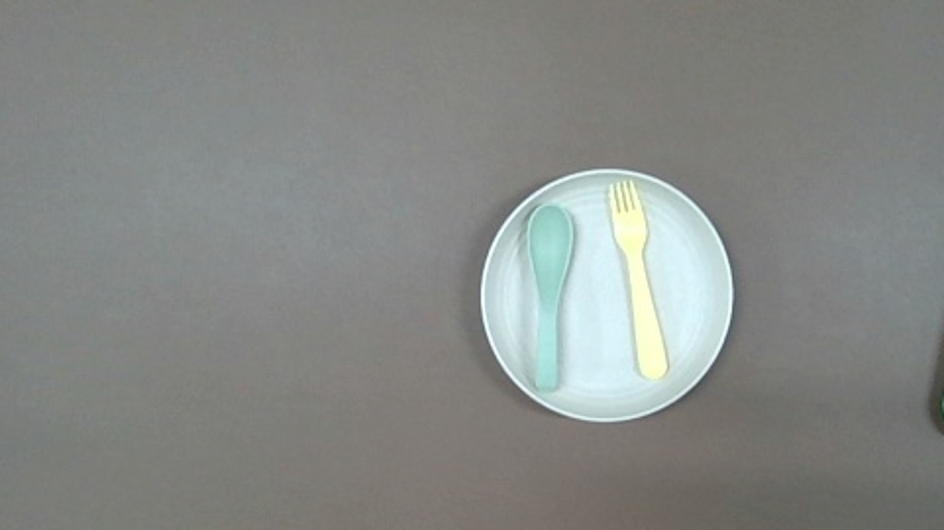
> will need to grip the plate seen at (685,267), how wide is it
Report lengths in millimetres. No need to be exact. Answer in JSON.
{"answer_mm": 203}
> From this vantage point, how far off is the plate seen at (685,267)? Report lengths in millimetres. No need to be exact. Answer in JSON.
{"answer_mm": 622}
